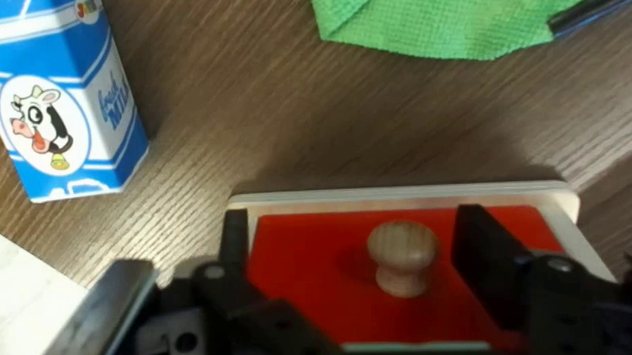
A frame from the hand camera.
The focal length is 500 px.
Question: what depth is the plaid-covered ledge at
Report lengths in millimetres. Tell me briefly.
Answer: No plaid-covered ledge in view, so I can't say.

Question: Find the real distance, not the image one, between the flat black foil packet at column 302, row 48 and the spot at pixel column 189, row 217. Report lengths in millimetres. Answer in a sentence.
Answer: I'd need a view that shows the flat black foil packet, and this one doesn't.

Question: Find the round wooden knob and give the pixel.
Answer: column 403, row 254

